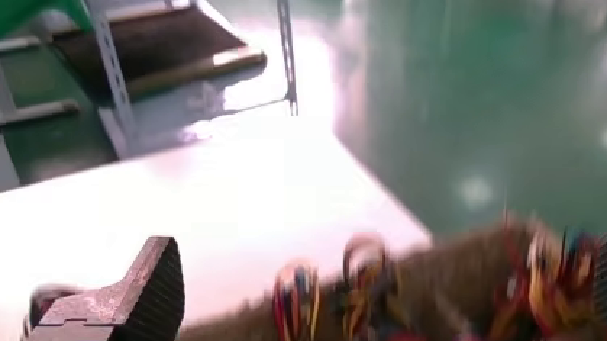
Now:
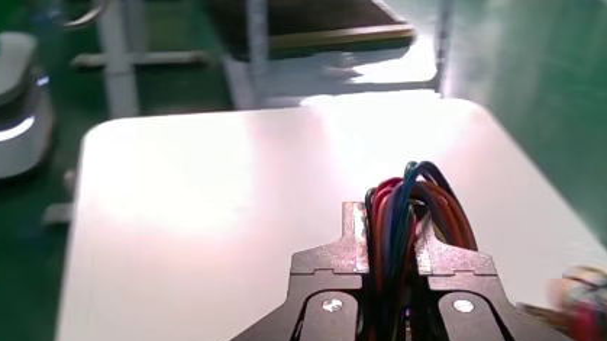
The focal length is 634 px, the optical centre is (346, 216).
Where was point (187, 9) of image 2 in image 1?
[47, 60]
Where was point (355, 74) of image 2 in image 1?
[219, 101]
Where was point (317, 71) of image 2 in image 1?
[183, 104]
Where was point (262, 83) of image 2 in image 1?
[132, 126]
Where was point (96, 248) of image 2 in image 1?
out of view
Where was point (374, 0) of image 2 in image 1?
[224, 26]
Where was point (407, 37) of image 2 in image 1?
[258, 59]
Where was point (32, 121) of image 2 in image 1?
out of view
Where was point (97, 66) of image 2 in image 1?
out of view
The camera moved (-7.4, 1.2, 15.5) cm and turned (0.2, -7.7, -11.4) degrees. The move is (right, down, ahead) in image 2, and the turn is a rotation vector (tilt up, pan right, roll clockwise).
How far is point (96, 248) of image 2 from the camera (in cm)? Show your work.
Same point in image 1: out of view, so can't triangulate
Depth: about 66.8 cm
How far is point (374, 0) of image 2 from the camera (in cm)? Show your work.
Same point in image 1: (224, 26)
Lens distortion: small
With the camera's turn undone = (224, 26) rotated by (-0.2, 7.7, 11.4) degrees = (349, 19)
Disparity in x = 349 - 374 = -25 px
Pixels from centre = 349 - 346 = 3 px
Depth = (focal length * move right - pixels from centre * move ahead) / disparity = (634 * (-7.4) - 3 * 15.5) / (-25) = (-4691.6 - 46.5) / (-25) = -4738.1 / (-25) = 189.5 cm
